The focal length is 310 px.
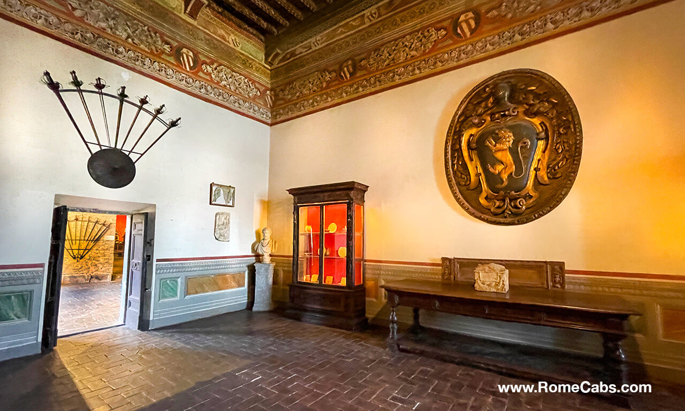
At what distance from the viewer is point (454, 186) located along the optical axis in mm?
4809

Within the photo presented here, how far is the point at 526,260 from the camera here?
168 inches

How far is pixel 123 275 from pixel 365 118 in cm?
514

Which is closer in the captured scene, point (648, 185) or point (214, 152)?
point (648, 185)

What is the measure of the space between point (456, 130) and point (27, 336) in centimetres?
652

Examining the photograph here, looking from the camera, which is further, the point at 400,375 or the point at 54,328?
the point at 54,328

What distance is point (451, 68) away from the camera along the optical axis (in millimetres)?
5062

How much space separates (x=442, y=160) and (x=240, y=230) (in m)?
4.26

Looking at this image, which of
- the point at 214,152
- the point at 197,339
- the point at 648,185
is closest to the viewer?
the point at 648,185

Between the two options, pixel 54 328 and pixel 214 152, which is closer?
pixel 54 328

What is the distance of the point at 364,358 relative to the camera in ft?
12.7

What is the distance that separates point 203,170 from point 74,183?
1.95 metres

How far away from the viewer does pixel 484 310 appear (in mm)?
3621

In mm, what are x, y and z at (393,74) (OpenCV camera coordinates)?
(917, -2387, 5660)

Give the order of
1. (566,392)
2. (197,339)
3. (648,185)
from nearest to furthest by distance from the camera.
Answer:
(566,392) < (648,185) < (197,339)

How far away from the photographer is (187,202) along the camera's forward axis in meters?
5.71

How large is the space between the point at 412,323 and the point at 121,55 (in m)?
6.36

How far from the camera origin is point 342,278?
17.9 ft

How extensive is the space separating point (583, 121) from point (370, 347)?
4098 millimetres

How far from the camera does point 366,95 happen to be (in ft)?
19.5

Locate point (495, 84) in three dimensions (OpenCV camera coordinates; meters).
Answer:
(2.28, -1.81, 4.64)

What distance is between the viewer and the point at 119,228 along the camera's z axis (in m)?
11.6

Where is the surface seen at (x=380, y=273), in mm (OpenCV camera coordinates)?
(661, 1191, 5469)
